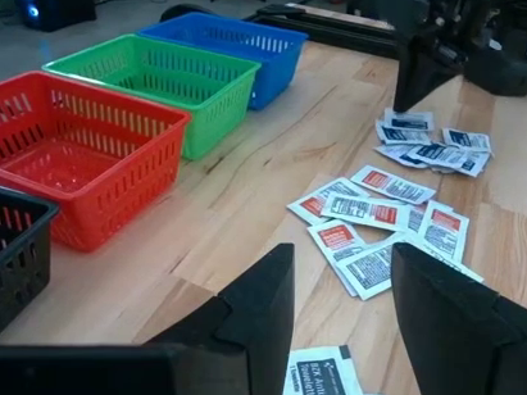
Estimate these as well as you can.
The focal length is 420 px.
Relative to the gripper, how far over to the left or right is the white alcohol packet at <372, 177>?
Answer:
To line the gripper up with the white alcohol packet at <372, 177>, it needs to move 4.3 centimeters to the right.
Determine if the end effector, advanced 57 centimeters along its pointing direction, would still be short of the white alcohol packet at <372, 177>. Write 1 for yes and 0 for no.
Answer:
0
